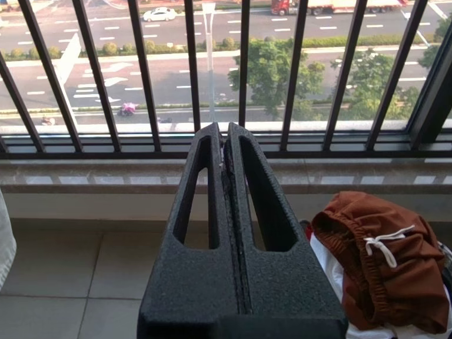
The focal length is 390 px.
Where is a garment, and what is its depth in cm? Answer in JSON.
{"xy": [378, 237], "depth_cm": 79.3}
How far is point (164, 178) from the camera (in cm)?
119.1
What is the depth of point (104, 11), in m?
0.90
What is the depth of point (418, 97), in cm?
107.0
